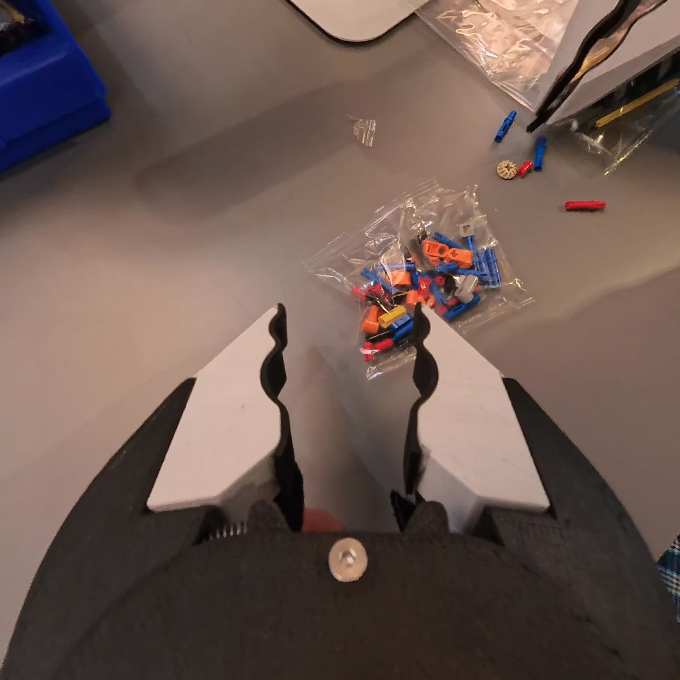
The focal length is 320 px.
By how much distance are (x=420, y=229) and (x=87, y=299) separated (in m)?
0.203

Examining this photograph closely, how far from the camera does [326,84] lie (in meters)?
0.222

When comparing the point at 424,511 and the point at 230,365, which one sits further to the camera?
the point at 230,365

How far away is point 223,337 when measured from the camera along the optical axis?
185mm

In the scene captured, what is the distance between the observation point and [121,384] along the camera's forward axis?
179 mm

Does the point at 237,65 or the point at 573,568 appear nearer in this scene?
the point at 573,568

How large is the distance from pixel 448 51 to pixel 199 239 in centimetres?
22.4

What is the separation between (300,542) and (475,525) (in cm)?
3.5

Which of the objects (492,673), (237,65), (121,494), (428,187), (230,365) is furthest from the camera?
(237,65)

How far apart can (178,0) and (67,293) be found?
23.3 cm

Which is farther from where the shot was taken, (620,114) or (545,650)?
(620,114)

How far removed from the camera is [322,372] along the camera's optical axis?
18.0 centimetres

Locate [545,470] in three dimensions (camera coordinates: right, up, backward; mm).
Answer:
(43, -27, -65)

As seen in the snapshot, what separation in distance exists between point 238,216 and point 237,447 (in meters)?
0.170

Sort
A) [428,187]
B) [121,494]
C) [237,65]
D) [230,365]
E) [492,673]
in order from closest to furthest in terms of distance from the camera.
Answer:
[492,673] → [121,494] → [230,365] → [428,187] → [237,65]

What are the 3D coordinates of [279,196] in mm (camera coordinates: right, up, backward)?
(-39, 92, -204)

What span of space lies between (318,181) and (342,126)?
0.149 ft

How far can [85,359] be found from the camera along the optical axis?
0.183m

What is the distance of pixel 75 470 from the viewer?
170mm

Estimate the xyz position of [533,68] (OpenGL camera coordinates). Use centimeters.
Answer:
(13.9, 19.5, -22.2)

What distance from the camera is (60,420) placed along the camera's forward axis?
17.6 centimetres

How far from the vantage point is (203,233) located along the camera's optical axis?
19.9 centimetres

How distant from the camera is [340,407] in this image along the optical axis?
0.577ft
